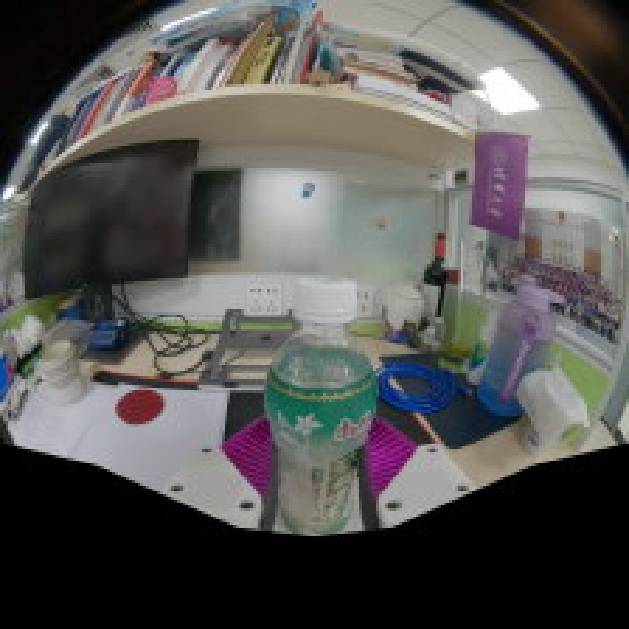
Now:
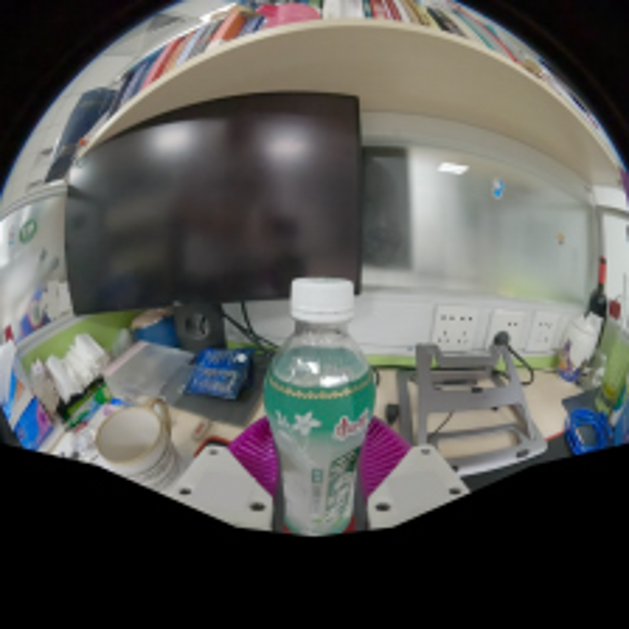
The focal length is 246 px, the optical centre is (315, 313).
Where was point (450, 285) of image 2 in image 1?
[262, 267]
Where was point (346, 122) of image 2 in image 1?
[187, 159]
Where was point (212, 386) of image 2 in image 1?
[101, 341]
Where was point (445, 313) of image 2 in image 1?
[253, 287]
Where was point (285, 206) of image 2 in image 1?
[144, 220]
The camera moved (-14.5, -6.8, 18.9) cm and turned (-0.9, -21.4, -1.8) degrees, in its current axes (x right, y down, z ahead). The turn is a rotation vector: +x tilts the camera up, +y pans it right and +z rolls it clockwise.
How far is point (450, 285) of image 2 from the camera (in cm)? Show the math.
Same point in image 1: (262, 267)
Lens distortion: too large to triangulate
Depth: about 38.7 cm
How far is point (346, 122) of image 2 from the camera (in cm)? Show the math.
Same point in image 1: (187, 159)
Lens distortion: too large to triangulate
Depth: about 26.7 cm
